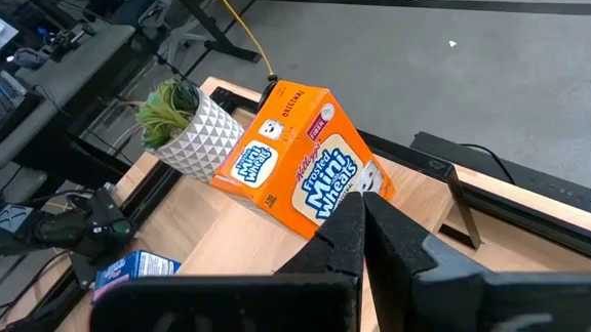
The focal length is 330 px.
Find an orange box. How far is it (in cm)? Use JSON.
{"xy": [301, 161], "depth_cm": 16.2}
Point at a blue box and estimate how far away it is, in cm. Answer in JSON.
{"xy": [141, 264], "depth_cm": 39.3}
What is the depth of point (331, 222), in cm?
8.1
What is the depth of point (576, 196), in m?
0.65
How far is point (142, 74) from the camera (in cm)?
314.1
